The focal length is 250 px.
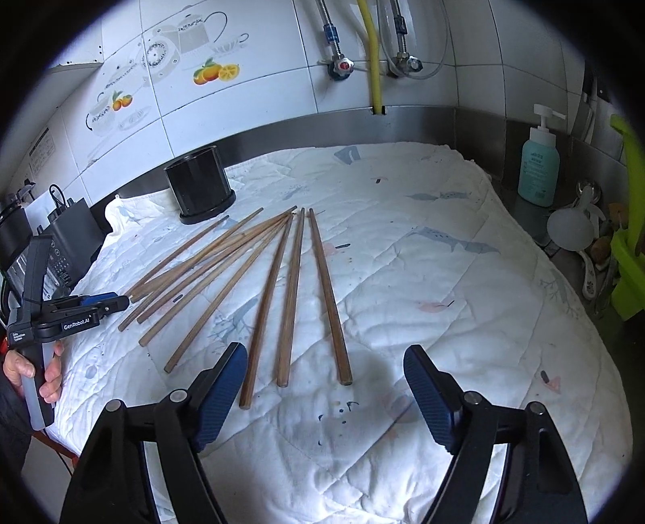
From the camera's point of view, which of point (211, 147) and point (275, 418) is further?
point (211, 147)

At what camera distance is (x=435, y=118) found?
15.99 inches

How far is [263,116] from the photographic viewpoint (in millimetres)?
411

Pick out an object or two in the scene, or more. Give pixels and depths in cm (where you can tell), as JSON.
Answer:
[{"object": "green rack", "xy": [629, 265]}, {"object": "dark appliance", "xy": [68, 241]}, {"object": "white ladle", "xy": [570, 229]}, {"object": "white quilted cloth", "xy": [423, 306], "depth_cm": 16.8}, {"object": "teal soap bottle", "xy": [538, 165]}]

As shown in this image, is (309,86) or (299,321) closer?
(299,321)

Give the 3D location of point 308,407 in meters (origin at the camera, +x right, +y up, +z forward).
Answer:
(-0.009, -0.072, 0.126)

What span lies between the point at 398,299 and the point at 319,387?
8.6 centimetres

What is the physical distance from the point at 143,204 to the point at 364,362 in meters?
0.589

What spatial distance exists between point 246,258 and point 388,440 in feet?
0.715

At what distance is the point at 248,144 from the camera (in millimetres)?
423

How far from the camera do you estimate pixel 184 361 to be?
6.53 inches

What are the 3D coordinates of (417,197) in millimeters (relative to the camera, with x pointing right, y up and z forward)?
(122, 106, 294)

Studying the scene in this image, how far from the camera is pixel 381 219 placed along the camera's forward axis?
267 mm

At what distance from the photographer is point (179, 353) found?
170mm

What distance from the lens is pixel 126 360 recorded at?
6.72 inches

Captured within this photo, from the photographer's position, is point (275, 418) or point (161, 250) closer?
point (275, 418)

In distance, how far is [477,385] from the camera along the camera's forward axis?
0.372ft

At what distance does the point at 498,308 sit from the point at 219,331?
218 millimetres
